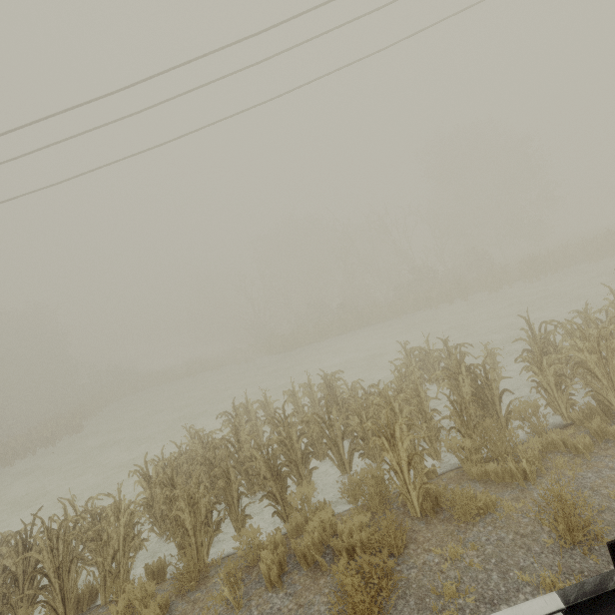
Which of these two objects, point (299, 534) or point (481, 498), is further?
point (299, 534)

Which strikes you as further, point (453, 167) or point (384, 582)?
point (453, 167)

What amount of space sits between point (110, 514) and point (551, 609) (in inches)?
280

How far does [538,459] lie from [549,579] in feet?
7.16

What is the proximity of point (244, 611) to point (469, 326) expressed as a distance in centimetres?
1634

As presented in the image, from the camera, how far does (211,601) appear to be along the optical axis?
4668 mm

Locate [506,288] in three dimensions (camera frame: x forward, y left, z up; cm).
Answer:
(2437, -1532, 145)

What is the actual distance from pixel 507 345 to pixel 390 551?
406 inches

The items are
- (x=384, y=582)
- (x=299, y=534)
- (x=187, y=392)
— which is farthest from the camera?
(x=187, y=392)

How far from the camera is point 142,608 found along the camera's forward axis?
4.34 metres

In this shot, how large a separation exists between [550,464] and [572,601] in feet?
10.6

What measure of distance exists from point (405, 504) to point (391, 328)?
19.7m

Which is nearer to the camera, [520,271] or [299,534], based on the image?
[299,534]

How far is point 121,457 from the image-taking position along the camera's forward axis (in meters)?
15.9

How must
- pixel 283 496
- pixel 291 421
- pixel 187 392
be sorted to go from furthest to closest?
pixel 187 392
pixel 291 421
pixel 283 496

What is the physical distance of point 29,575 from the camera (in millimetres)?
5244

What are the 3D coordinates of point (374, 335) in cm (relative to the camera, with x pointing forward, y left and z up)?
(2397, -509, -219)
